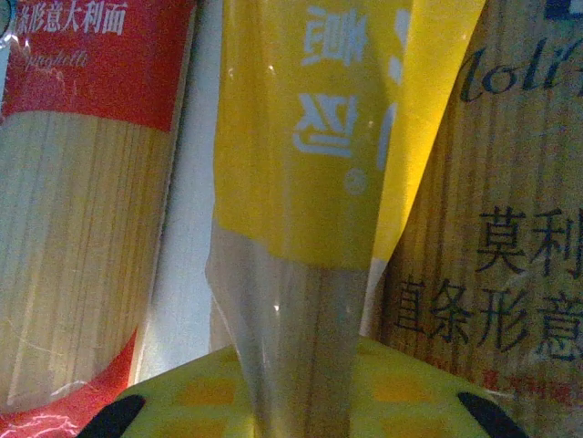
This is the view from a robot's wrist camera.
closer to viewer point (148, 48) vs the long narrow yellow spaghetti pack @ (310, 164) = The long narrow yellow spaghetti pack @ (310, 164)
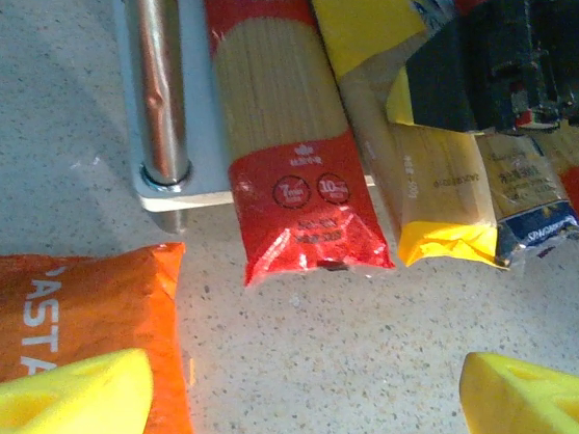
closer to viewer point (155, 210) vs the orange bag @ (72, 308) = The orange bag @ (72, 308)
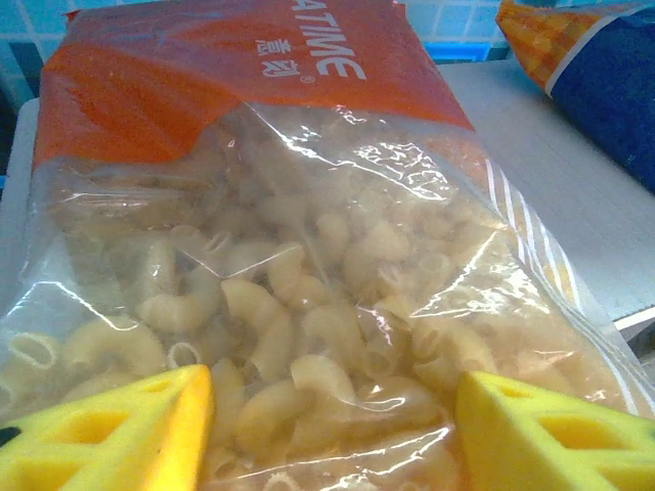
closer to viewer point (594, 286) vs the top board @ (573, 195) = Point (594, 286)
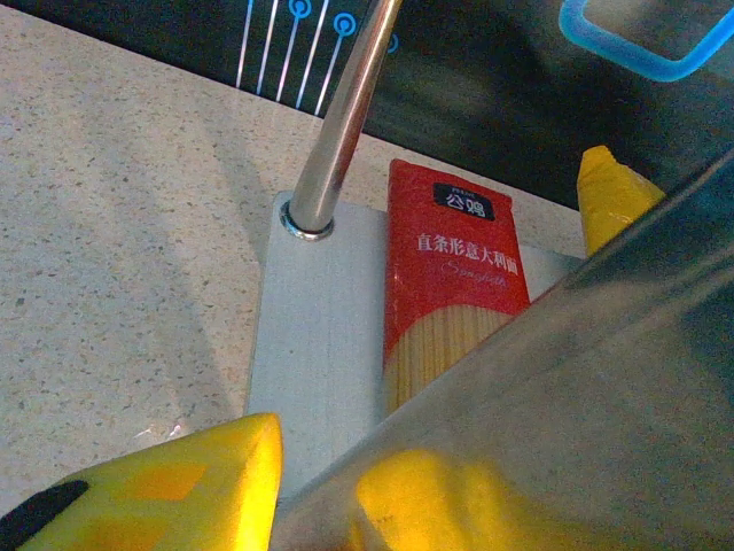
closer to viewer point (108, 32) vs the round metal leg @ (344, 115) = The round metal leg @ (344, 115)
